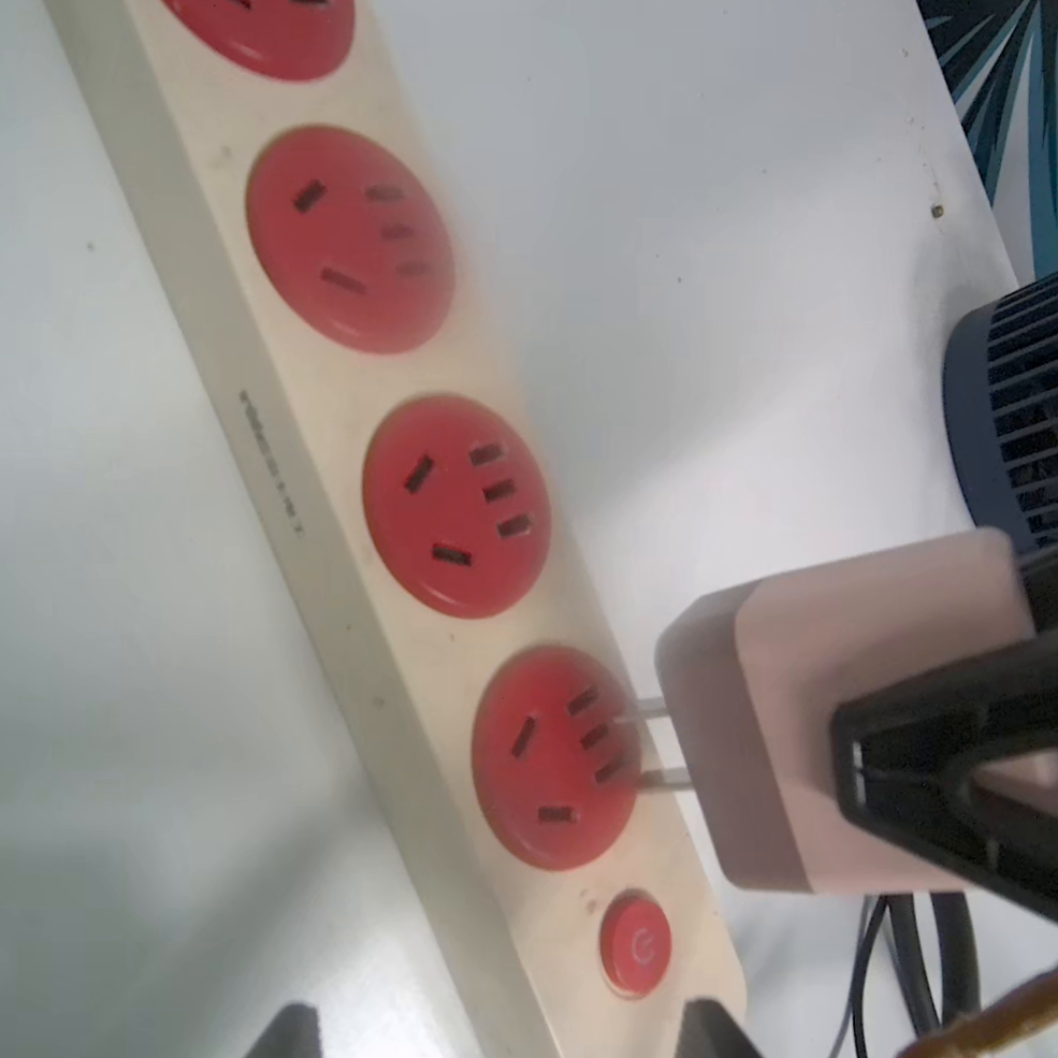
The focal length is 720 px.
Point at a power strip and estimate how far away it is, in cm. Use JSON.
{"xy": [236, 80], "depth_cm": 11.5}
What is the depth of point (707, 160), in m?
0.236
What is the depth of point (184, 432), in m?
0.130
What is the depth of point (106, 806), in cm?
11.5
